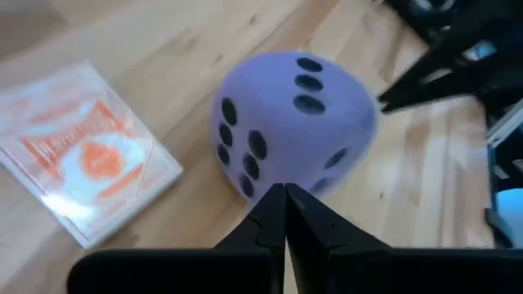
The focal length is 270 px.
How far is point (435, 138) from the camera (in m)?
0.383
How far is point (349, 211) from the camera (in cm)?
24.7
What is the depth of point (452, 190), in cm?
35.2
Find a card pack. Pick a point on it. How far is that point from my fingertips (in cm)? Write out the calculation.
Where the fingertips would meet: pixel (287, 195), depth ≈ 11.0 cm
Card pack: pixel (82, 167), depth ≈ 14.0 cm
Ahead = object depth - fingertip depth = 14.0 - 11.0 = 3.0 cm
Right of the fingertips ≈ -10.6 cm
Down from the fingertips ≈ -1.0 cm
Distance = √(ahead² + right² + down²) = √(3.0² + (-10.6)² + (-1.0)²) = 11.1 cm
